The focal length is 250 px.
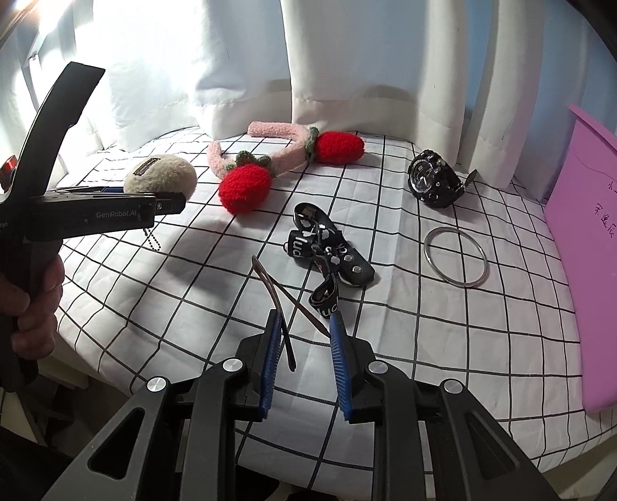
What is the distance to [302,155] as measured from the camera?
29.4 centimetres

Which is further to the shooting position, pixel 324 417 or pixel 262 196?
pixel 262 196

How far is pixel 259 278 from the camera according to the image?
0.202 metres

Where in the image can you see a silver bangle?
[457,262]

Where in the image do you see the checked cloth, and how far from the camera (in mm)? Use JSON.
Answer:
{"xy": [424, 350], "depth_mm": 156}

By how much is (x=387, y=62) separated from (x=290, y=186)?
25.5 centimetres

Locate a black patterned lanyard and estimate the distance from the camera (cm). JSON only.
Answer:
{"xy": [327, 253], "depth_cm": 18.9}

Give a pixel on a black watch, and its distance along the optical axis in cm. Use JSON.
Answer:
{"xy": [434, 181], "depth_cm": 22.9}

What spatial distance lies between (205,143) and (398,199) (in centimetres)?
33.4

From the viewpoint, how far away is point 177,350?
15.9 cm

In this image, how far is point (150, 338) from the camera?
0.540 ft

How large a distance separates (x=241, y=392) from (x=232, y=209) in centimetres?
19.2

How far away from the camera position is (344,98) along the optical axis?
1.062ft

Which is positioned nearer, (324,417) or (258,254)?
(324,417)

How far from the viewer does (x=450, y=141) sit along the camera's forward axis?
0.279m

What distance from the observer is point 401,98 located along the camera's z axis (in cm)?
32.4

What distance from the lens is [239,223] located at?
245 millimetres

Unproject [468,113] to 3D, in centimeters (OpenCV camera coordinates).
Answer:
(23.6, -20.5, 27.0)

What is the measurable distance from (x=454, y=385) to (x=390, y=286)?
0.425ft

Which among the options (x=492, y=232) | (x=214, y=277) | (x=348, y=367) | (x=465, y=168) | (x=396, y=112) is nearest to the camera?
(x=348, y=367)

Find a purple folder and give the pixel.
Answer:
(590,245)

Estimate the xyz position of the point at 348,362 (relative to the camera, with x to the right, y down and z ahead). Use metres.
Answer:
(0.014, 0.040, 0.082)
